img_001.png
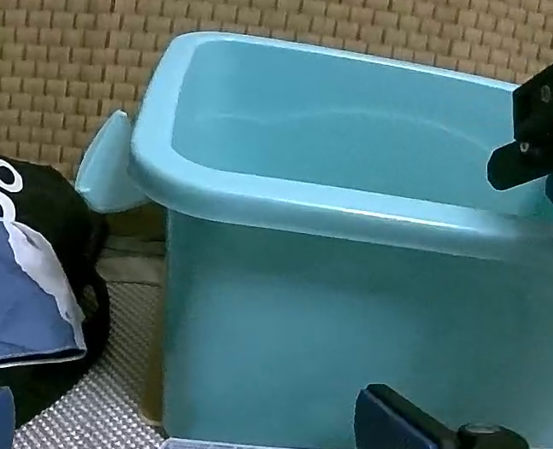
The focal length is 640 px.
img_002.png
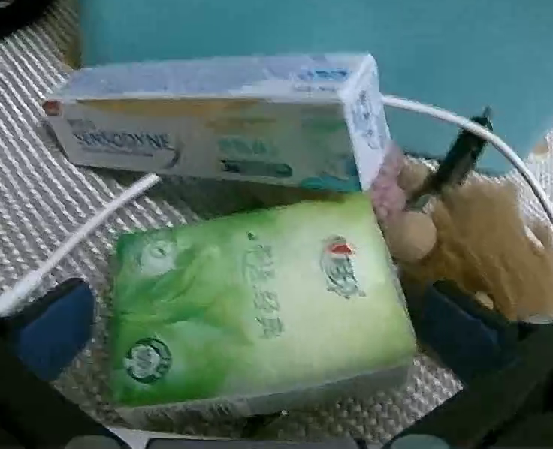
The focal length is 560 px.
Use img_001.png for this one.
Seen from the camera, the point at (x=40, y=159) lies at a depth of 439 mm.
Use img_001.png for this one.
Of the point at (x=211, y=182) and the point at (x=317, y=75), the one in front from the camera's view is the point at (x=211, y=182).
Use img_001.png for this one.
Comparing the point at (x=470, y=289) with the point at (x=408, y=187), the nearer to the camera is the point at (x=470, y=289).
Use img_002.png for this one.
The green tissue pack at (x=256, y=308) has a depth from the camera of 135 mm.
